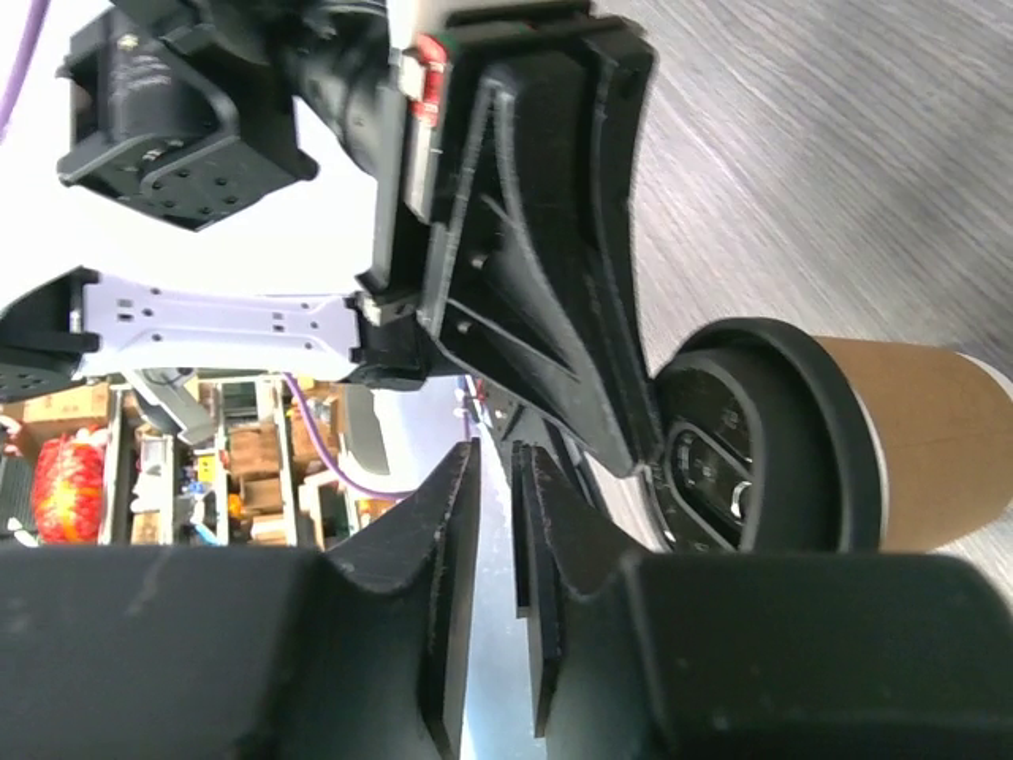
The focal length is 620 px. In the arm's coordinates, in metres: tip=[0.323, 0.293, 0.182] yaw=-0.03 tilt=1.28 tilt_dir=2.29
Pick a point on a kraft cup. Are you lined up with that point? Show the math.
Kraft cup: pixel (937, 407)
Spot straight below the gripper: (710, 435)
Gap right in the image: about 0.033 m
Gap up in the image: about 0.010 m
Image right, in the arm's axes = (cos(yaw), sin(yaw)) = (cos(-0.03), sin(-0.03)) = (1.000, -0.030)
Image up, in the arm's axes = (-sin(yaw), cos(yaw)) = (0.030, 1.000)
Move = gap right * image right + gap up * image up = 0.033 * (1.000, -0.030) + 0.010 * (0.030, 1.000) = (0.033, 0.009) m
Target = tip + move = (0.323, 0.293) + (0.033, 0.009) = (0.356, 0.302) m
Distance to move = sqrt(0.033^2 + 0.009^2) = 0.034 m
Lined up (within 0.02 m)? 0.034 >= 0.02, so no
